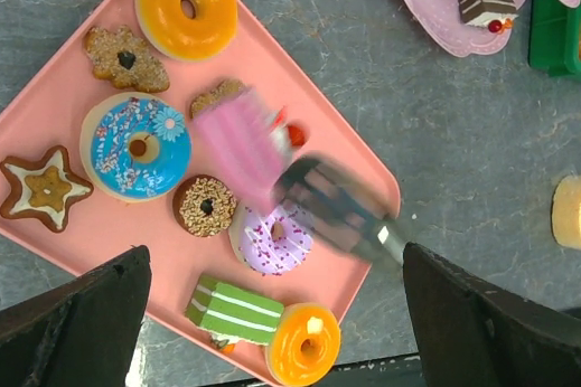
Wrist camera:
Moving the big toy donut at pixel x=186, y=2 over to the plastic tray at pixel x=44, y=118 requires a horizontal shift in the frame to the left.
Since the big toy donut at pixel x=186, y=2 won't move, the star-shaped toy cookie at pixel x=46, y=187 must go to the right in the image to meet it.
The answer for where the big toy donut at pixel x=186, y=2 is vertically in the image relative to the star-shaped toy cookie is up.
